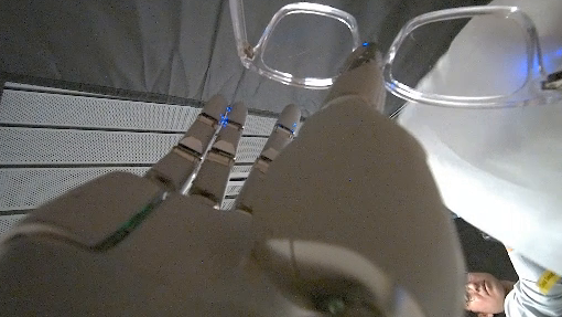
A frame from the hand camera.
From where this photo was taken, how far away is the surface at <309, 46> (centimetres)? 65.7 cm from the camera.
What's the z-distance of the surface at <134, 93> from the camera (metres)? 0.683 m from the camera.
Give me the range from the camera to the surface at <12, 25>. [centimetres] Roughly 45.7 cm from the viewpoint.
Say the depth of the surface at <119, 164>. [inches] 48.9 in from the camera.
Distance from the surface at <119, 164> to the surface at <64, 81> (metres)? That's roughly 0.737 m.
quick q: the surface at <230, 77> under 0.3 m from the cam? no
